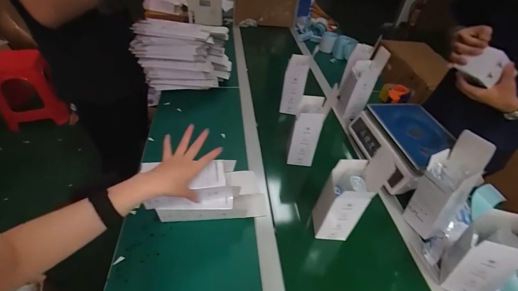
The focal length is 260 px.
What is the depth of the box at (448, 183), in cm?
57.5
